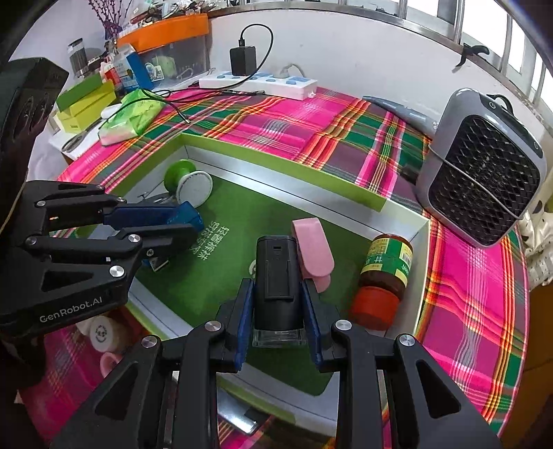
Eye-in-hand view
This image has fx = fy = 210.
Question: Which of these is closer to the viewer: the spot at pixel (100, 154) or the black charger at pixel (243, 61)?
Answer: spot at pixel (100, 154)

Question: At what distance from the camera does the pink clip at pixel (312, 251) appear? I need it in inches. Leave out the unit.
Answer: 4.7

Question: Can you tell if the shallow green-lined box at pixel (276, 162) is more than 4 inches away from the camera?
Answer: yes

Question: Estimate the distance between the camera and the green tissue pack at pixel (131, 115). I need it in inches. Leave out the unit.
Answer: 9.7

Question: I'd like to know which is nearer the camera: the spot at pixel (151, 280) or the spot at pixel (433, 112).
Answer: spot at pixel (151, 280)

